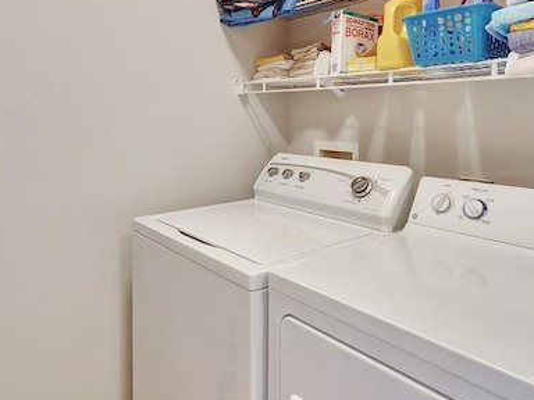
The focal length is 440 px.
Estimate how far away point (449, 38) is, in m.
1.116
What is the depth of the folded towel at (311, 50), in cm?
174.5
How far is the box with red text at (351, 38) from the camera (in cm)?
145.9
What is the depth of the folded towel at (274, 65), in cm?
177.9
